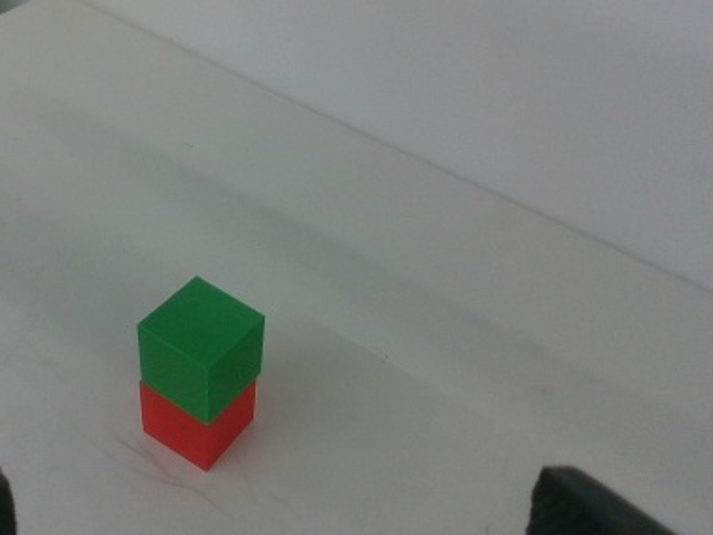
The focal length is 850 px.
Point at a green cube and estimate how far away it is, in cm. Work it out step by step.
Pixel: (203, 331)
Edges: (157, 390), (242, 305)
Span in pixels = sqrt((242 - 157)^2 + (390 - 305)^2) = 120 px
Real span ≈ 6.9 cm
Distance = focal length * real span / span in pixels = 850 * 6.9 / 120 = 48.9 cm
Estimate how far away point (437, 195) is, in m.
0.697
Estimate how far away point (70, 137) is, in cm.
73.2
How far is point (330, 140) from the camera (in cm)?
74.2
